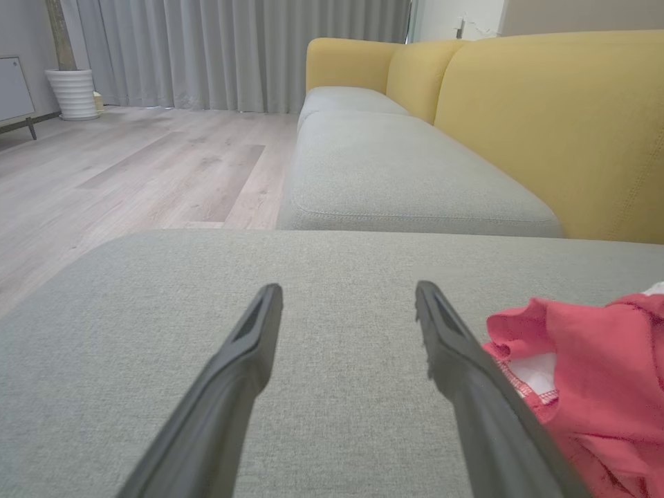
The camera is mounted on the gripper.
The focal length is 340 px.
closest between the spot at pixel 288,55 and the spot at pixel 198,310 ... the spot at pixel 198,310
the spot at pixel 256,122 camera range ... 308.9 centimeters
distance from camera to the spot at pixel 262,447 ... 19.6 centimeters
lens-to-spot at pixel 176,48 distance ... 333.2 centimeters
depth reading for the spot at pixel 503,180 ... 76.7 centimeters
